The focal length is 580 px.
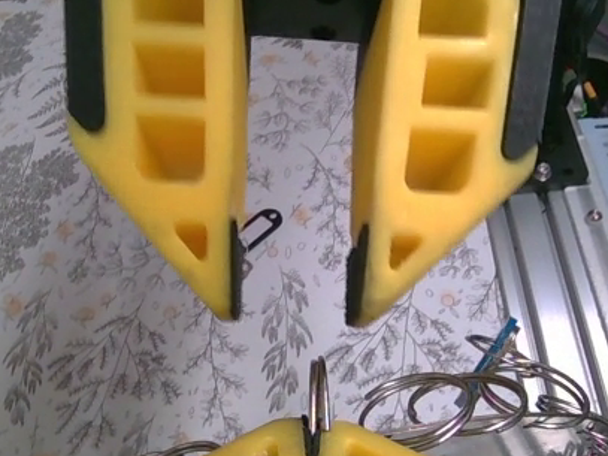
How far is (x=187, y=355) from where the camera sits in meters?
0.411

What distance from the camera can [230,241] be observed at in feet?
0.302

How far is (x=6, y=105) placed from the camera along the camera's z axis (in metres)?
0.598

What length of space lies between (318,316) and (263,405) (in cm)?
7.3

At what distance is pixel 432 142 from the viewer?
0.095 meters

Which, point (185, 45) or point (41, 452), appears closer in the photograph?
point (185, 45)

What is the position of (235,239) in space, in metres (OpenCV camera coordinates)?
(-0.011, 0.002, 0.094)

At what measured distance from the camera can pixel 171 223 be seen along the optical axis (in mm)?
91

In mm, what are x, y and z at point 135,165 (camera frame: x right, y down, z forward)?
(-26, -10, 89)

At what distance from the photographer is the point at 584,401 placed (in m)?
0.352

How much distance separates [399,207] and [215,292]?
0.032m

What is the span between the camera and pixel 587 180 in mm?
448

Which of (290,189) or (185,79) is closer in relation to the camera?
(185,79)

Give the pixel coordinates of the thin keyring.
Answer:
[315,393]

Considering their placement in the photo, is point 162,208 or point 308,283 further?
point 308,283

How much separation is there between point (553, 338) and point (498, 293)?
0.152 ft

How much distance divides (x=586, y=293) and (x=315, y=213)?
0.672ft

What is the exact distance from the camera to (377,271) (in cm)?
9.3
